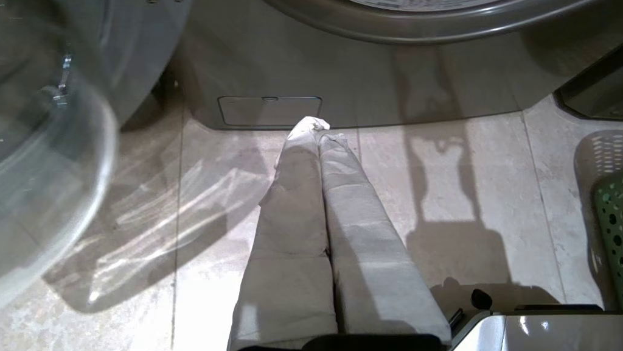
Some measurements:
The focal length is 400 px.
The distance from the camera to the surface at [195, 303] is 0.648 metres.
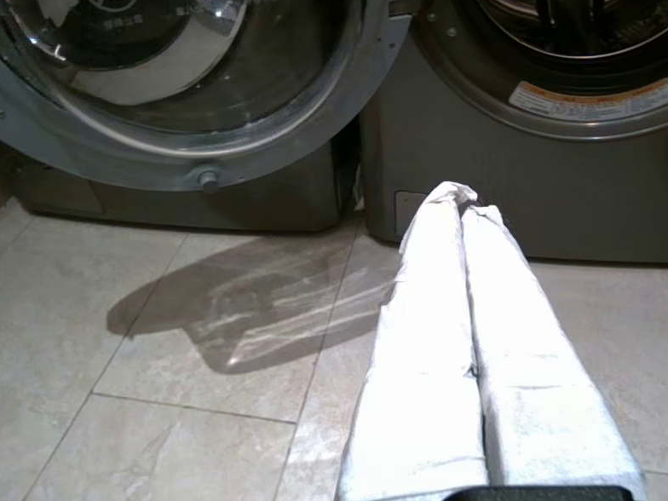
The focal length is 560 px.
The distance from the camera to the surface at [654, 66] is 0.737 metres.
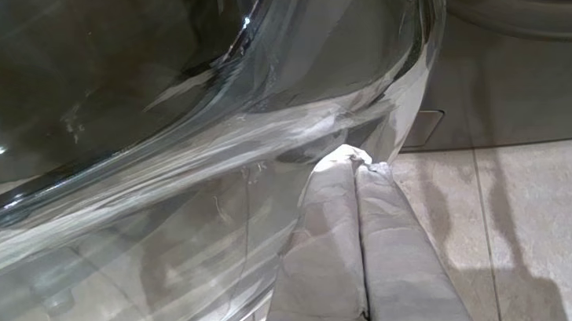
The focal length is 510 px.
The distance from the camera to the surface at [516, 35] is 0.478 metres.
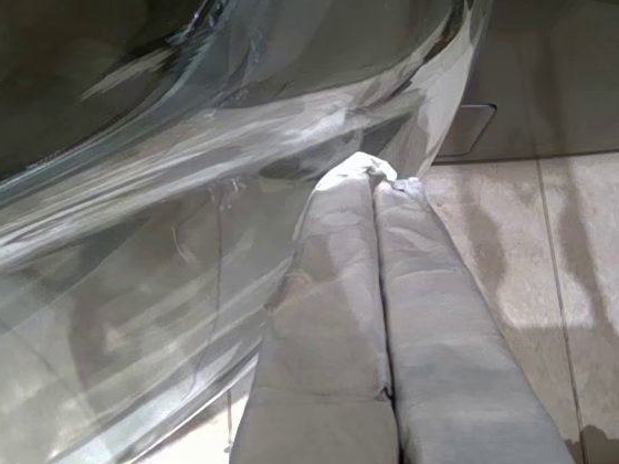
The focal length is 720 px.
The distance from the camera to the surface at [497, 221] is 0.746 metres.
